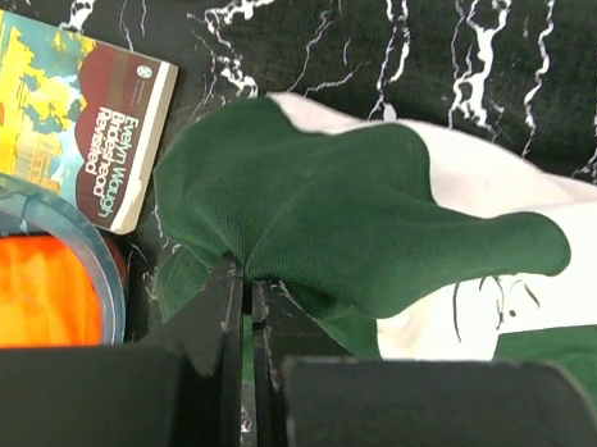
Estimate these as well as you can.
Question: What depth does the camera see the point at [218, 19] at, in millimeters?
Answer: 344 millimeters

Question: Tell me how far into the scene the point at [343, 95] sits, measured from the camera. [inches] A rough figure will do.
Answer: 14 inches

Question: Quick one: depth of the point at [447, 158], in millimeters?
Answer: 319 millimeters

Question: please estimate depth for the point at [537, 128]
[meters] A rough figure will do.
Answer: 0.34 meters

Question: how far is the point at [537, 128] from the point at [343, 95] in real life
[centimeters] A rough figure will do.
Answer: 13 centimeters

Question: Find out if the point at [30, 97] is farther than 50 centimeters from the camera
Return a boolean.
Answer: false

